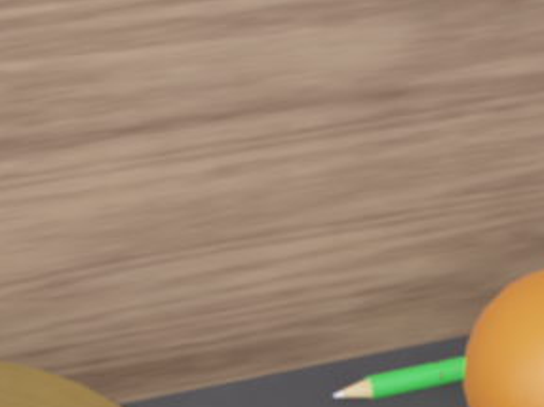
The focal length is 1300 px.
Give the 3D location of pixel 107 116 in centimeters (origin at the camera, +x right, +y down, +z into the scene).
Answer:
(-4.6, -2.4, 36.6)

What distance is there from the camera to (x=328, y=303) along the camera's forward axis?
1.393 ft

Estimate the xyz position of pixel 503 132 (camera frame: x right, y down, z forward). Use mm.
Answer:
(72, -22, 401)

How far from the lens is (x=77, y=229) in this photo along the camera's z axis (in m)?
0.39

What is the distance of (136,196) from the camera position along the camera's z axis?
384 millimetres

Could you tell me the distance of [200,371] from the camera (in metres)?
0.43

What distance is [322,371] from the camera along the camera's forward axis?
0.44 metres

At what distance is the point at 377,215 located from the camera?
1.340ft

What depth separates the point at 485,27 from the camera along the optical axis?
0.38 metres

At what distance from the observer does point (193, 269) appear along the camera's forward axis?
404 mm

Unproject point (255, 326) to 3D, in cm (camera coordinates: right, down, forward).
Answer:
(-0.5, 4.0, 42.3)

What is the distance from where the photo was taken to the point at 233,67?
0.37 metres
